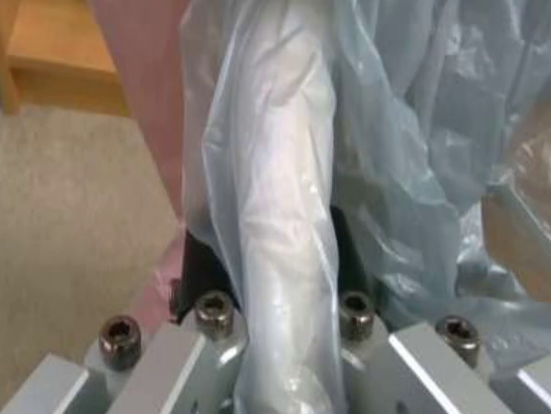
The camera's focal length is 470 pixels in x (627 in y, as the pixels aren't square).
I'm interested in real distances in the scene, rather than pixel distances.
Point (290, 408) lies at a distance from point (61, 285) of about 38 cm.
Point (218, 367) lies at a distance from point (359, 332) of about 3 cm.
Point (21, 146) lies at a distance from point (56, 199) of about 6 cm.
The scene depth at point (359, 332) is 10 cm.
